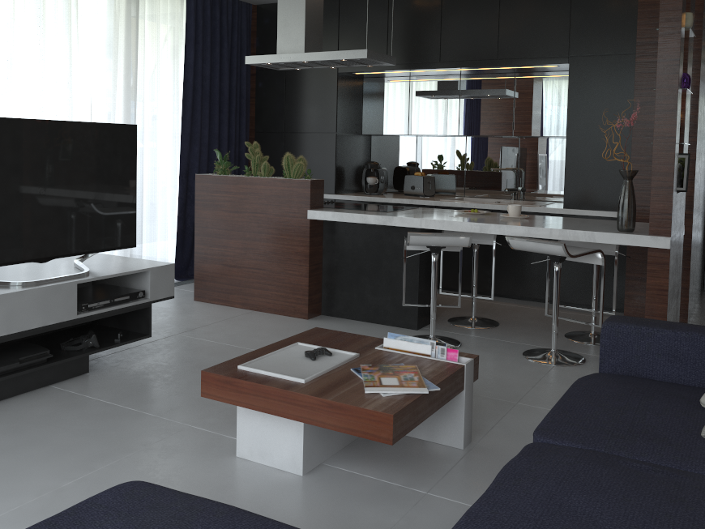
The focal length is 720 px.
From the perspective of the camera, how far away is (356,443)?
2966 mm

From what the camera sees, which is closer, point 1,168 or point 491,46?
point 1,168

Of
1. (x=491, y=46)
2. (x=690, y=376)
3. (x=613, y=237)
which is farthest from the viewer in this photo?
(x=491, y=46)

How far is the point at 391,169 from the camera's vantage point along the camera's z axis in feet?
22.8

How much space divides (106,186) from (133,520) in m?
2.49

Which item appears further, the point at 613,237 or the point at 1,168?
the point at 613,237

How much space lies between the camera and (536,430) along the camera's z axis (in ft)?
7.79

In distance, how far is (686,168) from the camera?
160 inches

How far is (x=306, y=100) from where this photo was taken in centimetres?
654

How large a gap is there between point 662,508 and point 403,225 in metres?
2.83

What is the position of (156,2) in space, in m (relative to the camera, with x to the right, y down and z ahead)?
(-1.61, -2.15, 5.68)

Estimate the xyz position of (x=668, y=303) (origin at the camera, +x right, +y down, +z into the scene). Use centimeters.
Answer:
(169, 20, 389)

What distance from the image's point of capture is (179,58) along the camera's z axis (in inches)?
237

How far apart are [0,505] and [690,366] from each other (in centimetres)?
252

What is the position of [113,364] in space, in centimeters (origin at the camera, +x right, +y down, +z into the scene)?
(-127, 53, 388)

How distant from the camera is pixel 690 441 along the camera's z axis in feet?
7.42

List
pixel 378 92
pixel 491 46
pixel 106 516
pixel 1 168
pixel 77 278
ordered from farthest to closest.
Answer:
pixel 378 92
pixel 491 46
pixel 77 278
pixel 1 168
pixel 106 516

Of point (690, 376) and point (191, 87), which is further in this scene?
point (191, 87)

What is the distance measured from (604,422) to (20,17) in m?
4.41

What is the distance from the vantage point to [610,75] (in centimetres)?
521

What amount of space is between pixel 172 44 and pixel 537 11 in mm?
3026

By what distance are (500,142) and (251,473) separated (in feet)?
14.7

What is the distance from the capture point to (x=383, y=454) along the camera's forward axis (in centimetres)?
288
